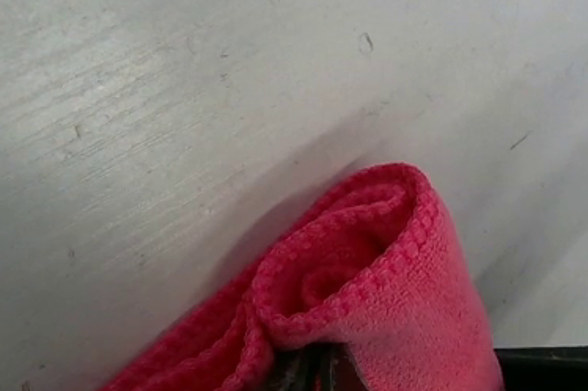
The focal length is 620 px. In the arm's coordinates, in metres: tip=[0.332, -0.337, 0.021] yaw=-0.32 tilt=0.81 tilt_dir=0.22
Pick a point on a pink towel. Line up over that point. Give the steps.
Pink towel: pixel (368, 275)
Spot straight below the gripper: (290, 321)
Gap right in the image ≈ -0.003 m
Gap up in the image ≈ 0.028 m
Image right, in the arm's axes = (cos(yaw), sin(yaw)) = (cos(-0.32), sin(-0.32)) = (0.949, -0.315)
Image up, in the arm's axes = (-sin(yaw), cos(yaw)) = (0.315, 0.949)
Move = gap right · image right + gap up · image up = -0.003 · (0.949, -0.315) + 0.028 · (0.315, 0.949) = (0.006, 0.028) m
Target = tip + move = (0.332, -0.337) + (0.006, 0.028) = (0.338, -0.309) m
Distance to move = √(0.006² + 0.028²) = 0.029 m
Lined up before the move (within 0.02 m)? 0.029 ≥ 0.02, so no
